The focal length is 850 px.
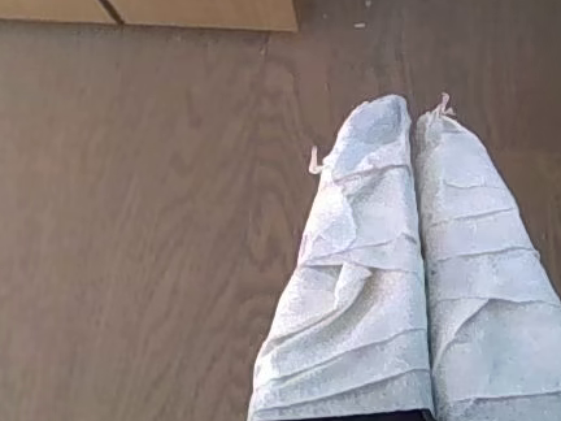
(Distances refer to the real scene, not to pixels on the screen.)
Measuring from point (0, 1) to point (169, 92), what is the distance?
15.8 cm

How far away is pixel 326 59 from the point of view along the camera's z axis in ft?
2.424

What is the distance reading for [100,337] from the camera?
71.6 cm

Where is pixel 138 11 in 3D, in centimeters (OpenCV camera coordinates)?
(-11.8, -16.7, 70.7)

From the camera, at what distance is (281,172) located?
72.5 cm

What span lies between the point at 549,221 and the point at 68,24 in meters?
0.457

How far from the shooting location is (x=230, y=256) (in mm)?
717

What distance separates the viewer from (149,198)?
732mm

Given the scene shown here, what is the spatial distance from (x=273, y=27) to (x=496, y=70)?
0.647 feet

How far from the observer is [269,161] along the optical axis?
728mm

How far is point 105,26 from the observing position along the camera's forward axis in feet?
2.503

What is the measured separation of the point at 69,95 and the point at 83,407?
10.53 inches

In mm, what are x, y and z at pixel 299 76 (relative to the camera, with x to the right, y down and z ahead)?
(17, -118, 738)

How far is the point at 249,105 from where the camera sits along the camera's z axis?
2.420 ft

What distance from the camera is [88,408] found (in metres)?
0.708

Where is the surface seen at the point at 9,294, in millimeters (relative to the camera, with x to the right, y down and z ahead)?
(-227, 70, 730)

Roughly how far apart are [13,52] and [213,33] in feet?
0.594
